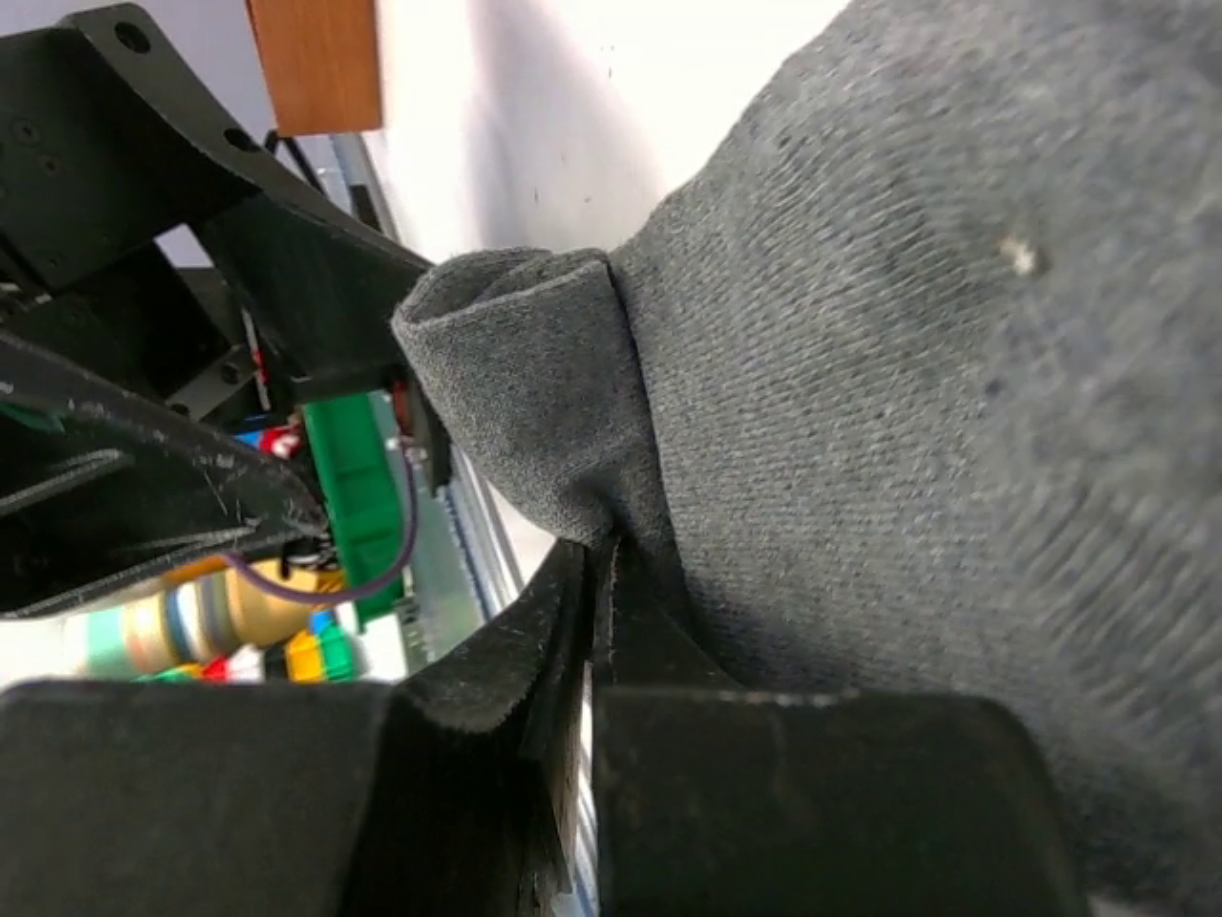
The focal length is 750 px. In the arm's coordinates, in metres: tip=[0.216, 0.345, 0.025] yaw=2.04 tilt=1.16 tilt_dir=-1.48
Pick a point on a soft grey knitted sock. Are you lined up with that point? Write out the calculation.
Soft grey knitted sock: at (902, 358)
Spot straight below the gripper: (631, 539)
Offset right in the image: about 0.058 m
Offset up in the image: about 0.060 m
Image right, in the arm's axes = (cos(yaw), sin(yaw)) = (cos(2.04), sin(2.04)) = (-0.452, 0.892)
Image up, in the arm's axes = (-sin(yaw), cos(yaw)) = (-0.892, -0.452)
Move = offset right * image right + offset up * image up = 0.058 * (-0.452, 0.892) + 0.060 * (-0.892, -0.452) = (-0.080, 0.025) m
Target = tip + move = (0.216, 0.345) + (-0.080, 0.025) = (0.136, 0.370) m
Distance to move = sqrt((-0.080)^2 + 0.025^2) = 0.084 m
Lined up (within 0.02 m)? 0.084 >= 0.02, so no
